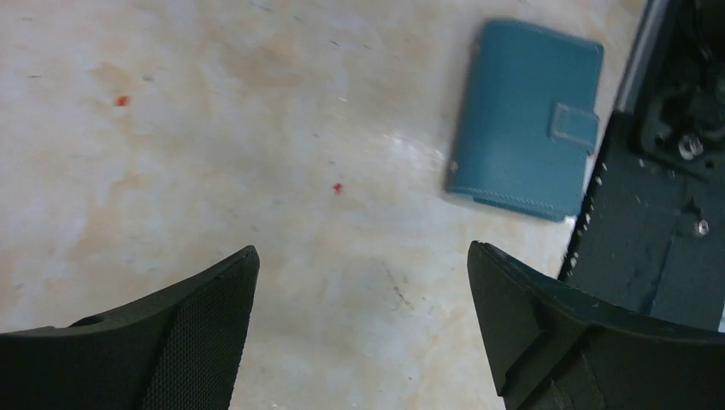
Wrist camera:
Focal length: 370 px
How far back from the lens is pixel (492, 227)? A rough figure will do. around 0.22m
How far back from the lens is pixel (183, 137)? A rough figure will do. around 0.19m
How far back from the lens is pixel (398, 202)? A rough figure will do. around 0.21m
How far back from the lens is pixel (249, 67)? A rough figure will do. around 0.20m
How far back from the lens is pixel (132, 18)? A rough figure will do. around 0.19m
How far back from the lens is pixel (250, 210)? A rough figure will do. around 0.20m
